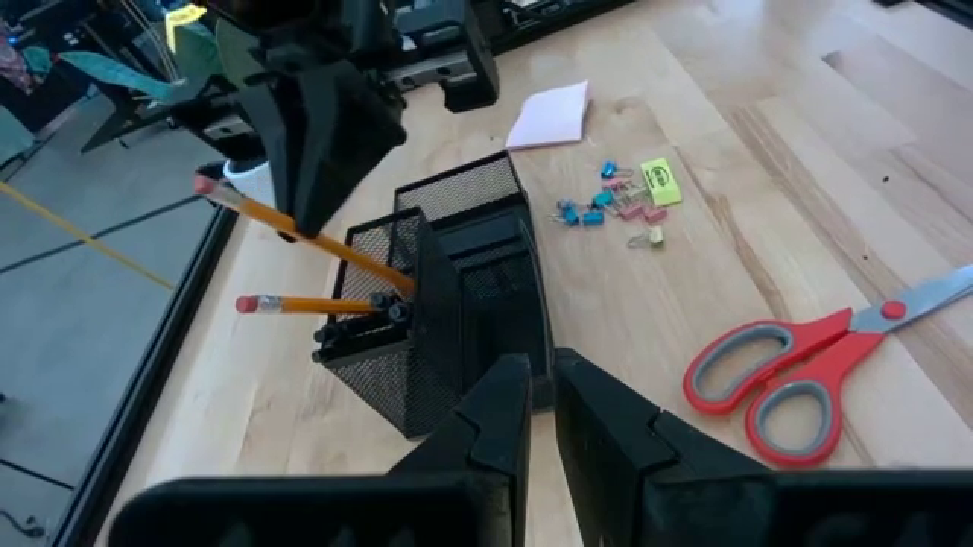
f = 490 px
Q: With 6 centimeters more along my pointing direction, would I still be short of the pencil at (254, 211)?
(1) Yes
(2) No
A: (1) Yes
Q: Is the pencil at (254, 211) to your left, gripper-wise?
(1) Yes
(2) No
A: (1) Yes
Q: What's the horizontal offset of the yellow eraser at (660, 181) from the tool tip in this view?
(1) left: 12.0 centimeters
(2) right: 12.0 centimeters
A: (2) right: 12.0 centimeters
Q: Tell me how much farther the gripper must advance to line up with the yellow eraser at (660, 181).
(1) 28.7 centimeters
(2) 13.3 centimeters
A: (1) 28.7 centimeters
